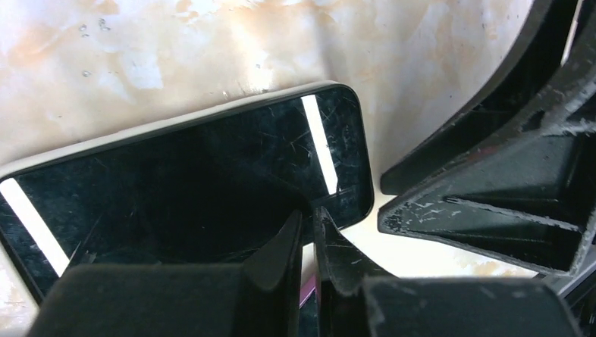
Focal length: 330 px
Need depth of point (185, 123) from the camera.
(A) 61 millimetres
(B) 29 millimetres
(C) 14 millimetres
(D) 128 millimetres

(D)

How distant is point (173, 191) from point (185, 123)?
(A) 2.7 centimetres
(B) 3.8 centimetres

(A)

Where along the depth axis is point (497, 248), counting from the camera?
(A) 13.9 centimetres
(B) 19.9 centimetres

(A)

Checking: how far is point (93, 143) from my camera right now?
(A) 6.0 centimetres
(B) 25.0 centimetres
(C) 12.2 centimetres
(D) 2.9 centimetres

(C)

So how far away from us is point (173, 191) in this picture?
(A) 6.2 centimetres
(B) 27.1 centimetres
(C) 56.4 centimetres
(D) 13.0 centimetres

(D)

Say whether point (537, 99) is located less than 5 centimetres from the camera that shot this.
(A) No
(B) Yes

(A)

